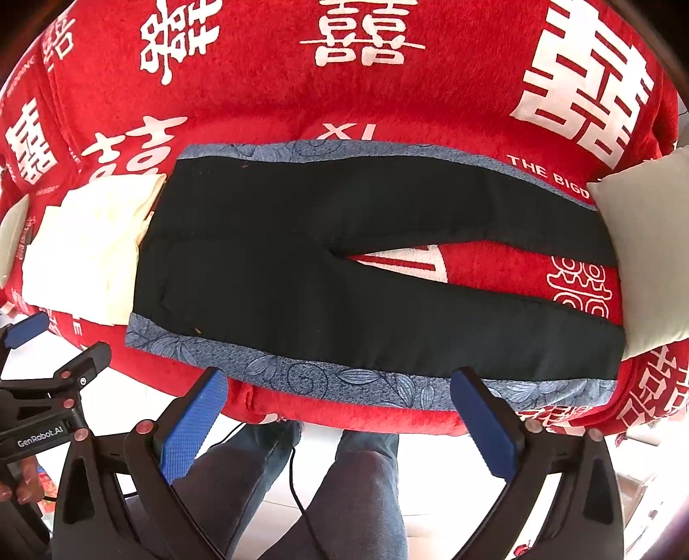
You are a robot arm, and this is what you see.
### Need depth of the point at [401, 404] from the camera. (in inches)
11.4 in.

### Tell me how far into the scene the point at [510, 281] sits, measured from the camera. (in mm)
303 mm.

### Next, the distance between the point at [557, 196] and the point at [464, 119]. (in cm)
21.8 cm.

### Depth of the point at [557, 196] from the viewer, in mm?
329 mm.

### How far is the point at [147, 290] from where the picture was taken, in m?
0.318 m.

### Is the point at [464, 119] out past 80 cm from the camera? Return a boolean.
False

